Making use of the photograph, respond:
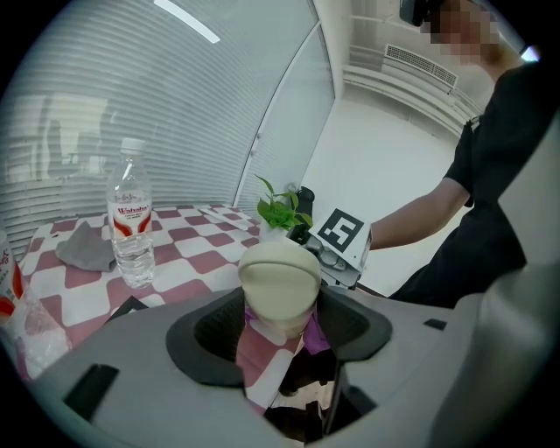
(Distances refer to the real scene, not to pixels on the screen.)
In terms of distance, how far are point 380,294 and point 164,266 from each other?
251.9 centimetres

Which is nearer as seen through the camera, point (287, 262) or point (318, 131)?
point (287, 262)

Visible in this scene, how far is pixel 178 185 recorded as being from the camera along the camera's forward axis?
458 mm

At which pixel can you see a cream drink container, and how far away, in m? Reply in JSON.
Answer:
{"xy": [280, 283], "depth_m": 0.098}

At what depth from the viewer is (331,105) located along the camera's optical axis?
138.3cm

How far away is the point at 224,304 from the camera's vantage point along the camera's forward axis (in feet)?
0.253

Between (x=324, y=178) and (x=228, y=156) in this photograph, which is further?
(x=324, y=178)

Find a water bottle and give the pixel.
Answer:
(132, 223)

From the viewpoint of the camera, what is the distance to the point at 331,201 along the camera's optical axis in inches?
66.91

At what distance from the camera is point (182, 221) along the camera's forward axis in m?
0.391

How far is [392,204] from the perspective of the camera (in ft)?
4.794

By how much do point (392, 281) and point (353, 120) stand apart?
7.941ft

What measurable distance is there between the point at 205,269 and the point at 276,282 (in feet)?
0.781

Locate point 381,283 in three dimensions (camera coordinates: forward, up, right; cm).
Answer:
(162.6, -92.8, 154.2)

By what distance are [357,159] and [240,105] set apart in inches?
62.45

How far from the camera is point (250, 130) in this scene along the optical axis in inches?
25.19

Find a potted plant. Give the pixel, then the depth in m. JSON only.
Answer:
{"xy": [284, 211], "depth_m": 0.425}

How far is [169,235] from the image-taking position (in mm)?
302

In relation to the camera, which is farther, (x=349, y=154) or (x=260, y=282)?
(x=349, y=154)

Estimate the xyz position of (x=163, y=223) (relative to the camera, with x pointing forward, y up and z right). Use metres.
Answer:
(0.333, 0.000, -0.369)

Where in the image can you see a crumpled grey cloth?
(84, 248)
